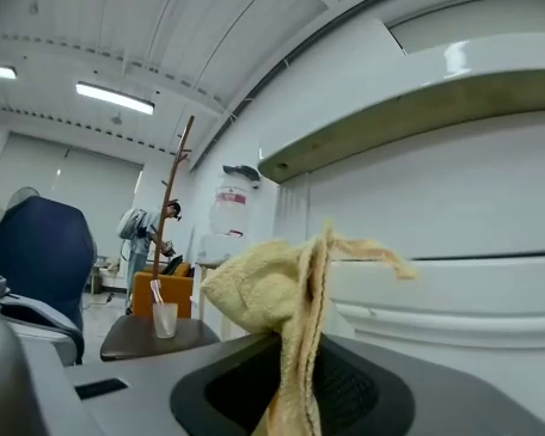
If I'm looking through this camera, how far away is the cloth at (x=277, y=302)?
9 cm

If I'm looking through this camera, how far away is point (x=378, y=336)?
9 cm

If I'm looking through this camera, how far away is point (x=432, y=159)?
9 cm

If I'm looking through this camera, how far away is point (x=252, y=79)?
195 cm

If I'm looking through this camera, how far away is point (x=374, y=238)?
11 cm

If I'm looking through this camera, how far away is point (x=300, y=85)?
133 cm

